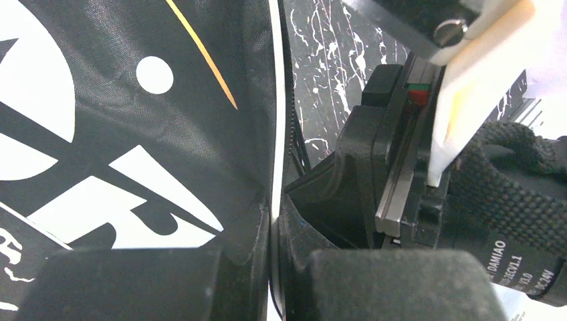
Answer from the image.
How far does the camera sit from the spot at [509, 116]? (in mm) Estimated at 593 mm.
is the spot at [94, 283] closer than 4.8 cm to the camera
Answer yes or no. Yes
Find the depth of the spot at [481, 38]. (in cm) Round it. 6 cm, roughly.
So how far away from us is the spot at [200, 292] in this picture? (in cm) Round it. It's roughly 3 cm from the lens.
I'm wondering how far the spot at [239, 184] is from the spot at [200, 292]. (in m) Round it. roughly 0.27 m
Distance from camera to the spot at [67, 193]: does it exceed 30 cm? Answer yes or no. No
